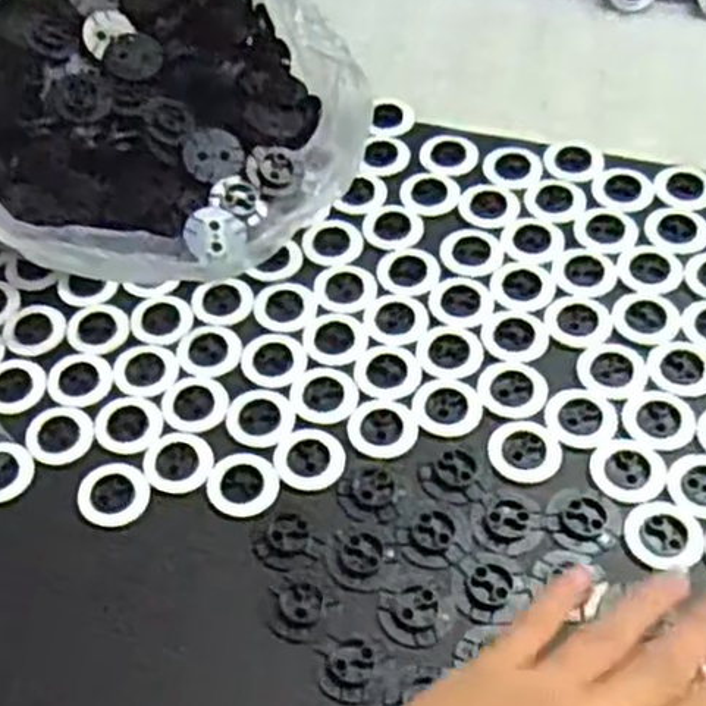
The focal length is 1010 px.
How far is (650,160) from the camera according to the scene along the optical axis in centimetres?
52.0

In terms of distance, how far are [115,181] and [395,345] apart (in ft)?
0.50

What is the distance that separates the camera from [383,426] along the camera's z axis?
1.363ft

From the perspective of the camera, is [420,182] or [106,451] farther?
[420,182]

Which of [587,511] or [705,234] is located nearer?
[587,511]

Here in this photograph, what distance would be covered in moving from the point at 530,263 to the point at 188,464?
0.18 meters

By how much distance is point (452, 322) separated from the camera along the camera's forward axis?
0.45 meters

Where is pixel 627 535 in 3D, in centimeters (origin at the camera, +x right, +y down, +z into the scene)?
(10.3, 6.9, 38.8)

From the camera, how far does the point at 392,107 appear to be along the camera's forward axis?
0.53 meters

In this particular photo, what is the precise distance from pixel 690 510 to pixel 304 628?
154 millimetres

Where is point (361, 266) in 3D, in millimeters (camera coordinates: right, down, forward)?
(3, -39, 466)

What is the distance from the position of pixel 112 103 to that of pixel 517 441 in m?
0.25

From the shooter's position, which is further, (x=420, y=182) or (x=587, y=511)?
(x=420, y=182)

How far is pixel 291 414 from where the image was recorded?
16.42 inches

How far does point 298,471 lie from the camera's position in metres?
0.40

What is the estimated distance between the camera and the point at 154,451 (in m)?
0.41

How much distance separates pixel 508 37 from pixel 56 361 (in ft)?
1.02

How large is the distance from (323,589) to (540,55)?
33.4cm

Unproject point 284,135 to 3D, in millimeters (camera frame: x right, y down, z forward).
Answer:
(-33, -102, 485)

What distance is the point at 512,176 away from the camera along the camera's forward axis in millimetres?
502

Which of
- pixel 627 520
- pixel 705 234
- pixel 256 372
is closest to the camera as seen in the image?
pixel 627 520

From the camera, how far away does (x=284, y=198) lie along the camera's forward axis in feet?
1.55

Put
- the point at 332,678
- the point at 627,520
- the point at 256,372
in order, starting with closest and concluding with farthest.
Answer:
the point at 332,678 < the point at 627,520 < the point at 256,372
